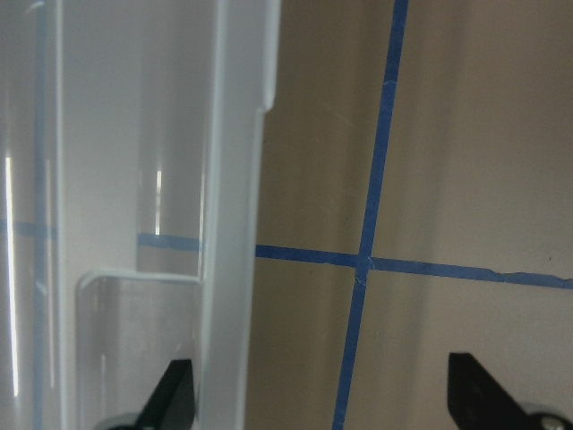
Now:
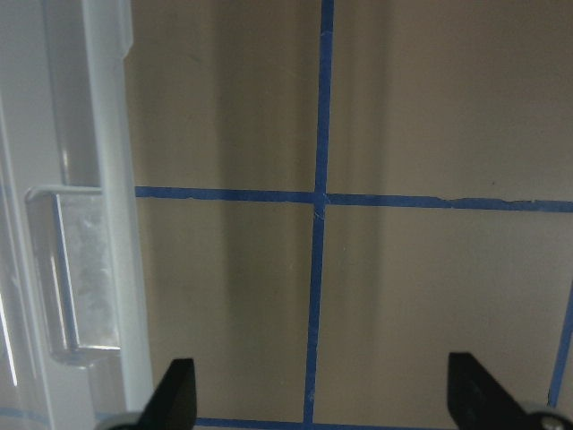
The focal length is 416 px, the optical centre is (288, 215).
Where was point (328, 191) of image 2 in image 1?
[373, 254]
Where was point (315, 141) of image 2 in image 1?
[365, 198]
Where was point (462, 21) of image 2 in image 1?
[533, 86]
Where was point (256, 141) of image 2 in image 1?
[299, 194]
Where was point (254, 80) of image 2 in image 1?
[305, 125]
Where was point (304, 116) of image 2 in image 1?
[356, 171]
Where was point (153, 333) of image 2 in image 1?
hidden
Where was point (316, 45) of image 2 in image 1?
[377, 94]
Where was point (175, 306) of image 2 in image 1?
hidden
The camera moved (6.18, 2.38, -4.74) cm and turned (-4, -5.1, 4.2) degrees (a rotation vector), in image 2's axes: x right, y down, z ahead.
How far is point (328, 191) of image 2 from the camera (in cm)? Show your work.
In image 1: (373, 254)
Lens distortion: small
Corrected for the turn = (373, 254) rotated by (4, 5.1, -4.2) degrees = (414, 218)
Disparity in x = 414 - 328 = 86 px
Pixels from centre = 414 - 288 = 126 px
Depth = (focal length * move right - pixels from centre * move ahead) / disparity = (416 * 6.18 - 126 * (-4.74)) / 86 = (2570.88 - (-597.24)) / 86 = 3168.12 / 86 = 36.8 cm
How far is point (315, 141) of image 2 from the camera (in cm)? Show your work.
In image 1: (365, 198)
Lens distortion: small
Corrected for the turn = (365, 198) rotated by (4, 5.1, -4.2) degrees = (402, 161)
Disparity in x = 402 - 315 = 87 px
Pixels from centre = 402 - 288 = 114 px
Depth = (focal length * move right - pixels from centre * move ahead) / disparity = (416 * 6.18 - 114 * (-4.74)) / 87 = (2570.88 - (-540.36)) / 87 = 3111.24 / 87 = 35.8 cm
